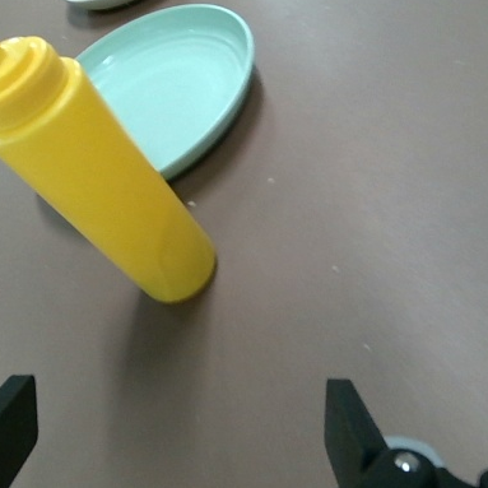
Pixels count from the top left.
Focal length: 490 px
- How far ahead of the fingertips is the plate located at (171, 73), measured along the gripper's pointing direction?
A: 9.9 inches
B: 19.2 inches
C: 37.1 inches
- A
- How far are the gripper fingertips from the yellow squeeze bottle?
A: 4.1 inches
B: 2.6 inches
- A
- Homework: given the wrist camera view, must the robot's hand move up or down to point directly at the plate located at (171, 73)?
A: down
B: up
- B
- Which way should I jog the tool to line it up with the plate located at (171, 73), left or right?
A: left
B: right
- A
